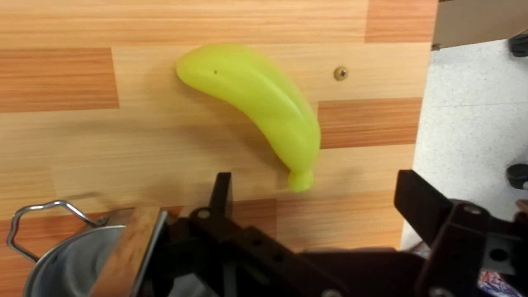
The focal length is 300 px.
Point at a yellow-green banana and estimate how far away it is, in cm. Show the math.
Position in the image: (255, 99)
Endpoints: (202, 47), (315, 160)
Size in pixels = √((315 - 202)² + (160 - 47)²) = 160 px
Actual size ≈ 8.5 cm
Depth = focal length · actual size / size in pixels = 300 · 8.5 / 160 = 15.9 cm
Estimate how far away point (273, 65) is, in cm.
15.2
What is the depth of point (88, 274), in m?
0.166
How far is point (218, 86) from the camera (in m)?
0.149
